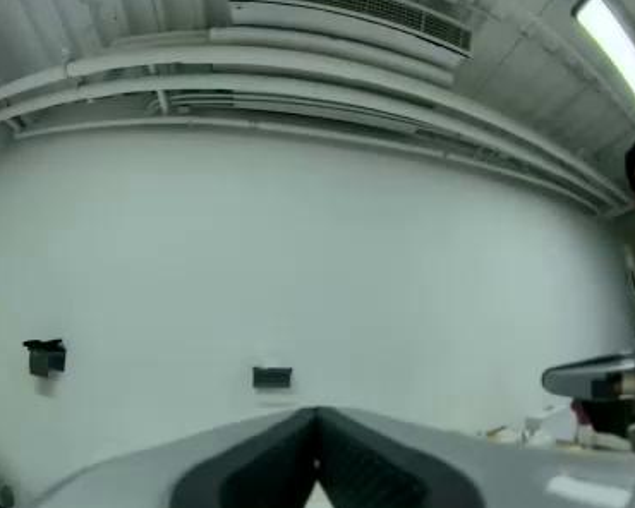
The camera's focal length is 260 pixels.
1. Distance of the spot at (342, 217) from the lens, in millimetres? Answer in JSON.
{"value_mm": 1621}
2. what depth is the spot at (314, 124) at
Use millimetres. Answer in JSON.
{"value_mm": 1874}
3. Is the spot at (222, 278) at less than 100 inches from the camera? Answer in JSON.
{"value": true}
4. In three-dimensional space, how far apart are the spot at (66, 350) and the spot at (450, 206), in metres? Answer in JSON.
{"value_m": 2.659}
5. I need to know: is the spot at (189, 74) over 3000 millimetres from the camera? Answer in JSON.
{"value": false}
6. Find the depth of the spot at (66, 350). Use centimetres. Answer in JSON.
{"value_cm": 95.6}
